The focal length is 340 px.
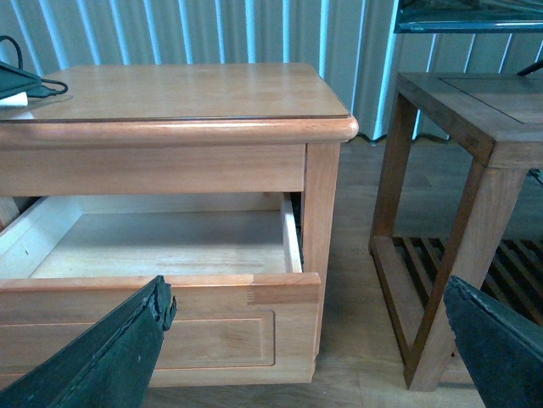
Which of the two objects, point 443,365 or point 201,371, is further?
point 443,365

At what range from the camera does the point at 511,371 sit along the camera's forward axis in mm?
74

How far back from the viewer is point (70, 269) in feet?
1.489

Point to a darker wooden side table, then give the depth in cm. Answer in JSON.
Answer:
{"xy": [474, 127], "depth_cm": 40.5}

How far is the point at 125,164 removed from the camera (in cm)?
37.5

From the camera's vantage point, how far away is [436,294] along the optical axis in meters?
0.502

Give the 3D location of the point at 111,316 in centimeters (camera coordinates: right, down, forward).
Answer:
(-3.8, 2.6, 8.0)

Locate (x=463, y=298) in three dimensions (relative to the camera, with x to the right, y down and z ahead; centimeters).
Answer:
(5.1, 2.4, 9.0)

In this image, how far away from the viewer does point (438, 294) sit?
49.6 centimetres

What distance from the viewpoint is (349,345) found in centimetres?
68.8

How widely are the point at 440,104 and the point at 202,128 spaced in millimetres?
365

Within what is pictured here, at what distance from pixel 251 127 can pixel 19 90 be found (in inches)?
9.84

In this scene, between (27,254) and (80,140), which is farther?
(27,254)

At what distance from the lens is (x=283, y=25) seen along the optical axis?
4.696 ft

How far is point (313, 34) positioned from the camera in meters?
1.445

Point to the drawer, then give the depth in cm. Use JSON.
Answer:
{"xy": [212, 285], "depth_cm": 28.0}

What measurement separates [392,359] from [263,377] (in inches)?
16.32

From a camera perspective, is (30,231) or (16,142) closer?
(16,142)

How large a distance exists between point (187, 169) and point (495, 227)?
0.381m
